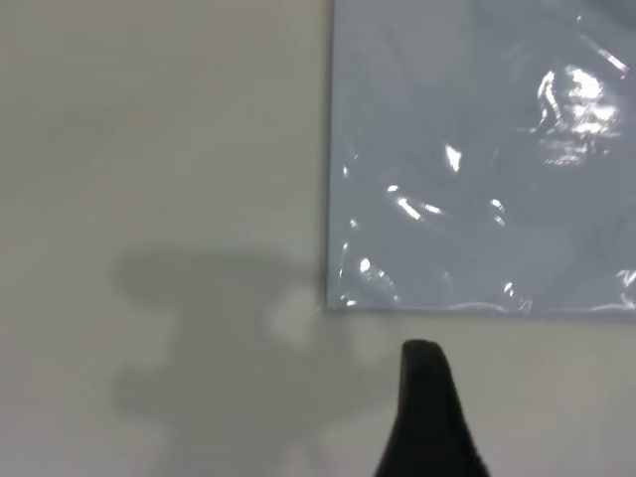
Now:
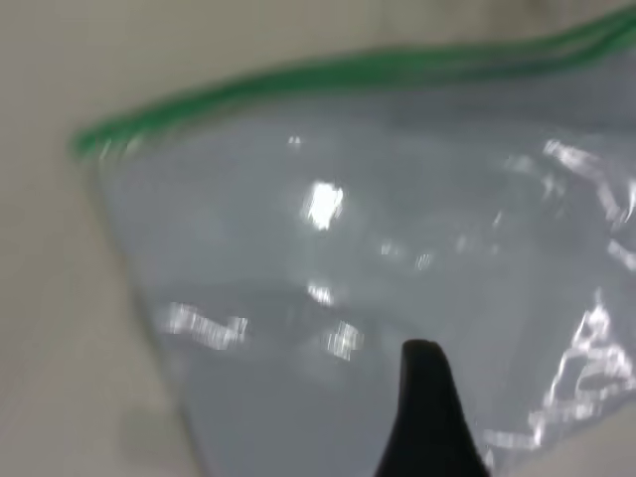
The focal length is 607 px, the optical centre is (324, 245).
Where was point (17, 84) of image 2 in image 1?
out of view
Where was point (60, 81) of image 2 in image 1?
out of view
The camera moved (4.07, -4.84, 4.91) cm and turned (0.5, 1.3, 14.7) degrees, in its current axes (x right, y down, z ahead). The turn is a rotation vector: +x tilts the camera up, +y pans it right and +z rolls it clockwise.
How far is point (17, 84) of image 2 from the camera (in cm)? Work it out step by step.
In image 1: out of view, so can't triangulate
Depth ~ 30.9 cm
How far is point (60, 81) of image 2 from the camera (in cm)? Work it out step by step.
In image 1: out of view, so can't triangulate
Depth ~ 31.2 cm
